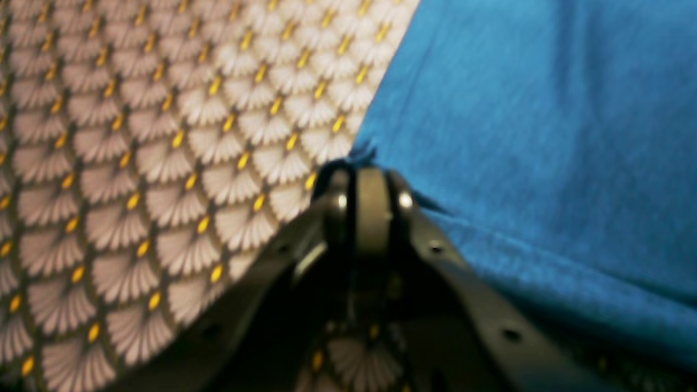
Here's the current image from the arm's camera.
### what's the real distance point 135,102 to point 154,31
Measure in cm. Reply in plain English.
approx 6.1 cm

### Which is farther away in this picture, point 398,88 or point 595,294? Reply in plain English.
Probably point 398,88.

### Work out how far point 329,16 is from the camera's viewpoint. Measure in cm. Reply in plain English.
It's 26.0 cm away.

### How far is point 135,102 from me, looking through this camera, in cm? Reply in plain English.
Looks like 22.2 cm.

### camera to point 267,31 distance pls
Measure in cm. Reply in plain English.
Its depth is about 25.1 cm.

### Straight-line distance, point 398,88 to point 595,294, in cm? Reply in plain English.
Straight line: 15.2 cm.

### Depth reading at point 270,73, in cm? Reply in plain English.
That's 23.4 cm.

